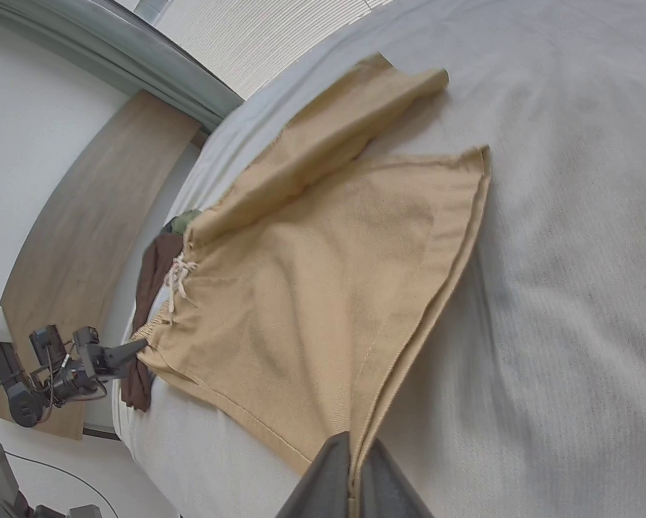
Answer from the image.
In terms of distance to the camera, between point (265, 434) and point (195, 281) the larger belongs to point (195, 281).
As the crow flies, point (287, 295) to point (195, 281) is 20.0 cm.
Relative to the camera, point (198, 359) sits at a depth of 27.2 cm.
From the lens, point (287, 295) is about 22.3 cm away.
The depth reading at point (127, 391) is 42.8 cm.
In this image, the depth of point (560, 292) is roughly 10.0 cm.
